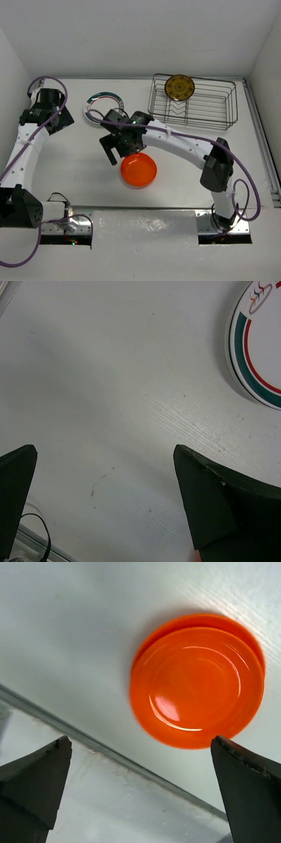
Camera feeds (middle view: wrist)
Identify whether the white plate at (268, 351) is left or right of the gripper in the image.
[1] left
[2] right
2
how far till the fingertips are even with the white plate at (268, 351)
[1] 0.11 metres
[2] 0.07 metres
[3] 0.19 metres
3
